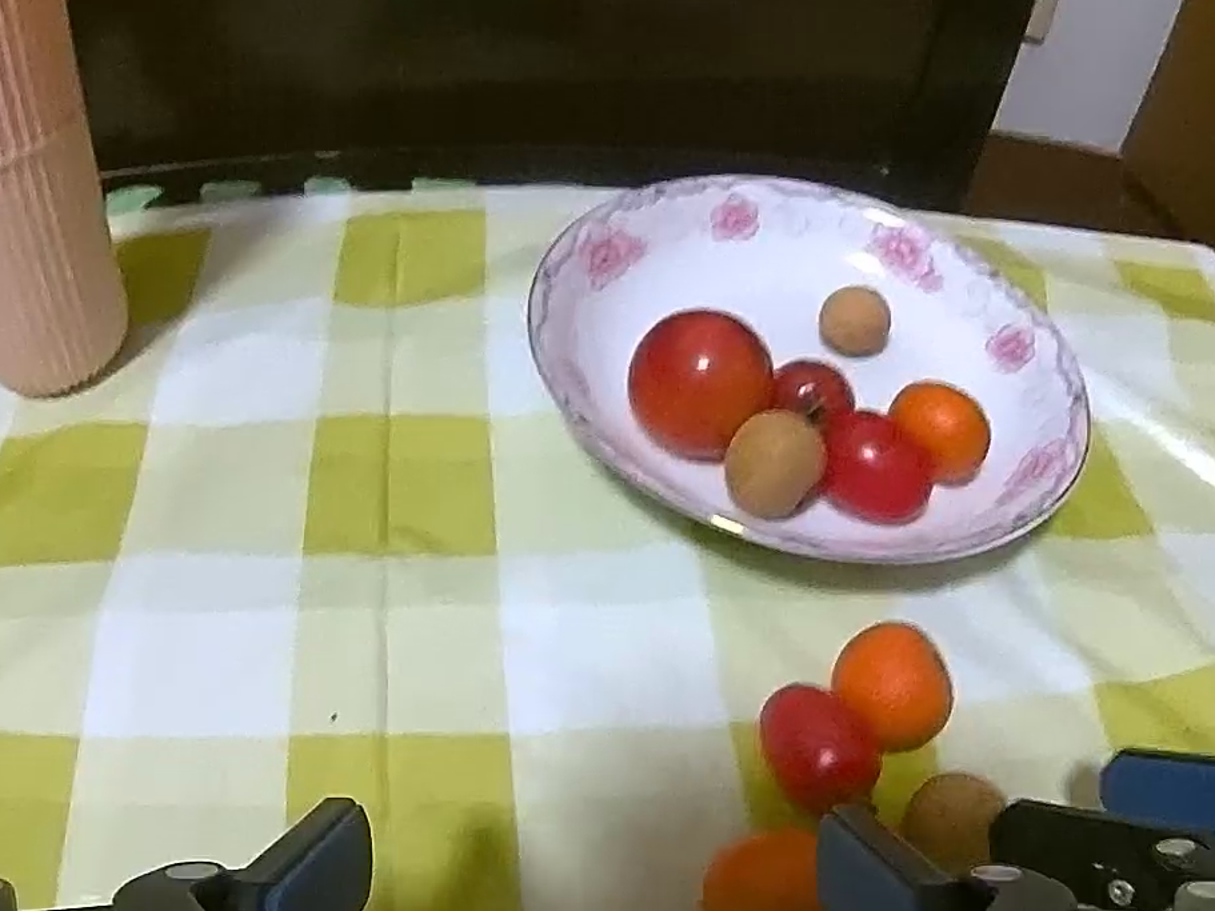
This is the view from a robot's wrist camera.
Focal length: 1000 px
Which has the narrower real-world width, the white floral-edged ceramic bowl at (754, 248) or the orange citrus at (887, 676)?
the orange citrus
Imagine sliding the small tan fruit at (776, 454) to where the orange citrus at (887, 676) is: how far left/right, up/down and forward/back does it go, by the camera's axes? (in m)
right 0.023 metres, down 0.059 metres and back 0.028 metres
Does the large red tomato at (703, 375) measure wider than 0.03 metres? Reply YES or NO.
YES
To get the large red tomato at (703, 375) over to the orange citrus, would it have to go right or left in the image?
right
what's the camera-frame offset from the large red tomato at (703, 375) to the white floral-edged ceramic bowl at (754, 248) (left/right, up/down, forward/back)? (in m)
right 0.029 metres, up 0.068 metres and forward 0.080 metres
